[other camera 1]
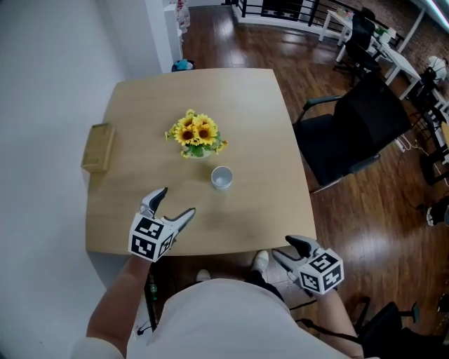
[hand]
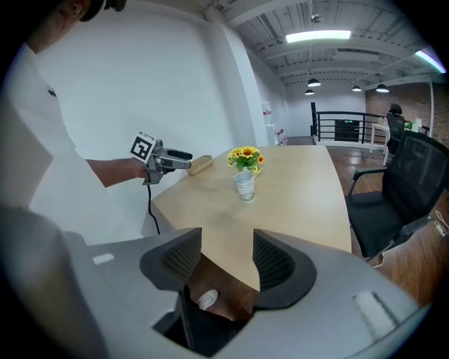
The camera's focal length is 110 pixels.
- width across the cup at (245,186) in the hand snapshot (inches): 2.7
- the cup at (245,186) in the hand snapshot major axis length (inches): 4.5
